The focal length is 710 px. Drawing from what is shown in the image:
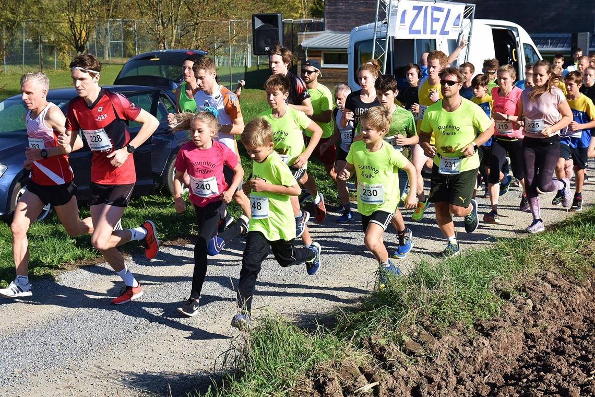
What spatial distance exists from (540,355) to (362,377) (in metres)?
1.35

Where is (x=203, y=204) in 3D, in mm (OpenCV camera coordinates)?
(-809, 52, 6125)

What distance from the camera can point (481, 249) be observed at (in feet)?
21.7

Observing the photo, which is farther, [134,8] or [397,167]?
[134,8]

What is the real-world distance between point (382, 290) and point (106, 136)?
102 inches

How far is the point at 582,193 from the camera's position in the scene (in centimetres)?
1073

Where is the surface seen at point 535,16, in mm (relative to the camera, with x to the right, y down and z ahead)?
(12945, -9875, 38844)

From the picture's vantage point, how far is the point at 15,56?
35375 mm

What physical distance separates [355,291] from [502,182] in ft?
15.8

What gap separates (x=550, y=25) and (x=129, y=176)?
36847mm

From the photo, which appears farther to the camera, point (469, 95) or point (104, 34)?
point (104, 34)

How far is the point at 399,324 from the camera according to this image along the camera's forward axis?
4641 mm

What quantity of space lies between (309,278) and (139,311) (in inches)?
65.2

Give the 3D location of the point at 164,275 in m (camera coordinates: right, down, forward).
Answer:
(-1.28, 0.74, 6.86)

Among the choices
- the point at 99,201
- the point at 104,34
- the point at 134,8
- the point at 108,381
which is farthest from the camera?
the point at 104,34

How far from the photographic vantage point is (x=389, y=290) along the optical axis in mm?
5176

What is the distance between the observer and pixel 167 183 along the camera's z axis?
9.96m

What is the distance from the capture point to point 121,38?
36188 mm

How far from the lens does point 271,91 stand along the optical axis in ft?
22.6

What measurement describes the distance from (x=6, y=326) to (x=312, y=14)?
58.9m

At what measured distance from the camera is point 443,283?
5160mm

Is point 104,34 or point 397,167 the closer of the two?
point 397,167

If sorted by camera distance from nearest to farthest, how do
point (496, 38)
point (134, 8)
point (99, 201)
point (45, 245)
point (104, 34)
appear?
point (99, 201) → point (45, 245) → point (496, 38) → point (134, 8) → point (104, 34)
